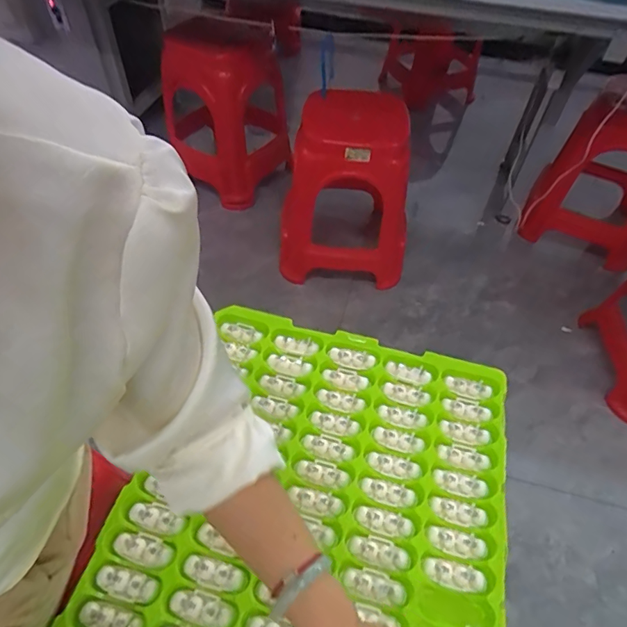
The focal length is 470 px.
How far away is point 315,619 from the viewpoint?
13.90 inches

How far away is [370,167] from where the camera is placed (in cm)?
119.2

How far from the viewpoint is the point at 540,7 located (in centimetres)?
101.5

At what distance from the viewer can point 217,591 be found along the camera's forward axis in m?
0.451

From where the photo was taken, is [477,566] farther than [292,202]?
No

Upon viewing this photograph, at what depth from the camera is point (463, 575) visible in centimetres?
46.3

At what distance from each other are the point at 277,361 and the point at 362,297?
903 millimetres

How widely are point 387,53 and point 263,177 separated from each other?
3.491 feet

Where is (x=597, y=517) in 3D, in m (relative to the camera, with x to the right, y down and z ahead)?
(0.651, 0.468, 1.071)

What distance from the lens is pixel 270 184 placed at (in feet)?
6.388

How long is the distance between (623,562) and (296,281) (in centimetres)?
107.4

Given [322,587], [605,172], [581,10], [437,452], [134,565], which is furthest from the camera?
[605,172]

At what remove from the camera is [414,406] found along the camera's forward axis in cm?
57.8

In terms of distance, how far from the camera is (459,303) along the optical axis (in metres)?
1.554

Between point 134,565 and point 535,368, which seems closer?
point 134,565

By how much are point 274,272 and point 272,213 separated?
554mm

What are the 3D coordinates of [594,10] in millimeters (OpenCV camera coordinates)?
(615, -662, 1021)

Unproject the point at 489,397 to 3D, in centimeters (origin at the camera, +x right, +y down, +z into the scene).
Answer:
(22.2, 10.6, 59.0)

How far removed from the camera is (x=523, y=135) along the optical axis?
1569 millimetres

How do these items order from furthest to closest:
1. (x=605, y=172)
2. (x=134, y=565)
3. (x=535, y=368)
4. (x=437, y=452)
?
(x=605, y=172) > (x=535, y=368) > (x=437, y=452) > (x=134, y=565)

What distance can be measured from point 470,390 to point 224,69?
4.020ft

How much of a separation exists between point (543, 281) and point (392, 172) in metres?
0.785

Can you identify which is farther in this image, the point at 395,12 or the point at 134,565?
the point at 395,12
